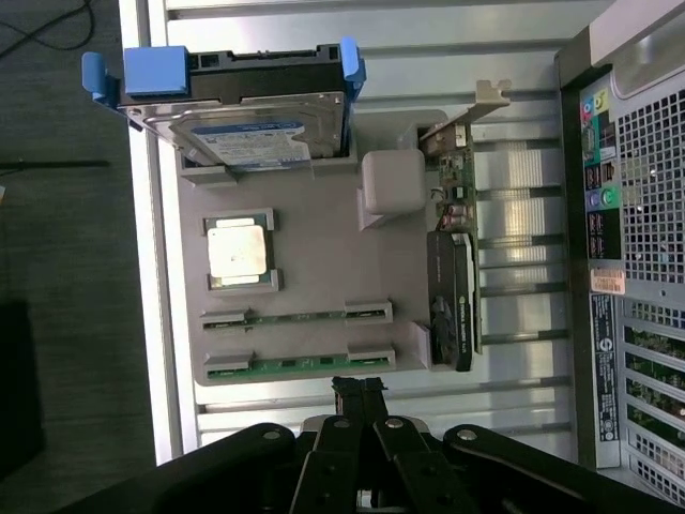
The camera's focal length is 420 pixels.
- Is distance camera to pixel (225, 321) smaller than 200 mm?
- no
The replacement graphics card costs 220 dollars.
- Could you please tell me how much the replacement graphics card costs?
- The replacement graphics card costs 220 dollars.
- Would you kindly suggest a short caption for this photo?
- Robot gripper above computer parts
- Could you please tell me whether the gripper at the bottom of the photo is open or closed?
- Closed
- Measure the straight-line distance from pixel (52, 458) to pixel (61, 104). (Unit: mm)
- 995 mm
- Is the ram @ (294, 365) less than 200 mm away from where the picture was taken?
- no
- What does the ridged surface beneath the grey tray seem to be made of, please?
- Metal, probably aluminium
